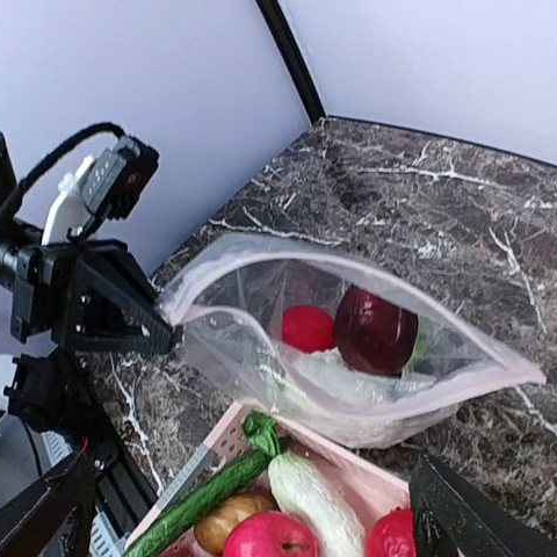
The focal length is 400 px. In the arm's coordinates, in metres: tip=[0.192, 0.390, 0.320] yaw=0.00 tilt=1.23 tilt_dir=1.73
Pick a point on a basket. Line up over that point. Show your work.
Basket: pixel (361, 490)
Spot straight below the gripper: (376, 538)
Gap right in the picture: about -0.016 m
Gap up in the picture: about 0.056 m
Picture right, in the arm's axes = (cos(yaw), sin(yaw)) = (cos(0.00), sin(0.00)) = (1.000, 0.000)
Picture up, in the arm's axes = (-sin(yaw), cos(yaw)) = (0.000, 1.000)
Move = gap right * picture right + gap up * picture up = -0.016 * (1.000, 0.000) + 0.056 * (0.000, 1.000) = (-0.016, 0.056) m
Target = tip + move = (0.192, 0.390) + (-0.016, 0.056) = (0.176, 0.446) m
Distance to move = sqrt((-0.016)^2 + 0.056^2) = 0.058 m
Lined up before the move (within 0.02 m)? 0.058 >= 0.02, so no
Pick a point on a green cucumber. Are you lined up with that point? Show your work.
Green cucumber: pixel (243, 470)
Spot straight below the gripper: (376, 538)
Gap right in the picture: about -0.121 m
Gap up in the picture: about 0.081 m
Picture right, in the arm's axes = (cos(yaw), sin(yaw)) = (cos(0.00), sin(0.00)) = (1.000, 0.000)
Picture up, in the arm's axes = (-sin(yaw), cos(yaw)) = (0.000, 1.000)
Move = gap right * picture right + gap up * picture up = -0.121 * (1.000, 0.000) + 0.081 * (0.000, 1.000) = (-0.121, 0.081) m
Target = tip + move = (0.192, 0.390) + (-0.121, 0.081) = (0.071, 0.471) m
Distance to move = sqrt((-0.121)^2 + 0.081^2) = 0.146 m
Lined up (within 0.02 m)? 0.146 >= 0.02, so no
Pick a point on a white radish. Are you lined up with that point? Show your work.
White radish: pixel (304, 493)
Spot straight below the gripper: (376, 538)
Gap right in the picture: about -0.059 m
Gap up in the picture: about 0.050 m
Picture right, in the arm's axes = (cos(yaw), sin(yaw)) = (cos(0.00), sin(0.00)) = (1.000, 0.000)
Picture up, in the arm's axes = (-sin(yaw), cos(yaw)) = (0.000, 1.000)
Move = gap right * picture right + gap up * picture up = -0.059 * (1.000, 0.000) + 0.050 * (0.000, 1.000) = (-0.059, 0.050) m
Target = tip + move = (0.192, 0.390) + (-0.059, 0.050) = (0.133, 0.440) m
Distance to move = sqrt((-0.059)^2 + 0.050^2) = 0.077 m
Lined up (within 0.02 m)? 0.077 >= 0.02, so no
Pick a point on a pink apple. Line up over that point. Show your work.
Pink apple: pixel (268, 534)
Spot straight below the gripper: (376, 538)
Gap right in the picture: about -0.076 m
Gap up in the picture: about 0.010 m
Picture right, in the arm's axes = (cos(yaw), sin(yaw)) = (cos(0.00), sin(0.00)) = (1.000, 0.000)
Picture up, in the arm's axes = (-sin(yaw), cos(yaw)) = (0.000, 1.000)
Move = gap right * picture right + gap up * picture up = -0.076 * (1.000, 0.000) + 0.010 * (0.000, 1.000) = (-0.076, 0.010) m
Target = tip + move = (0.192, 0.390) + (-0.076, 0.010) = (0.116, 0.400) m
Distance to move = sqrt((-0.076)^2 + 0.010^2) = 0.077 m
Lined up before the move (within 0.02 m)? 0.077 >= 0.02, so no
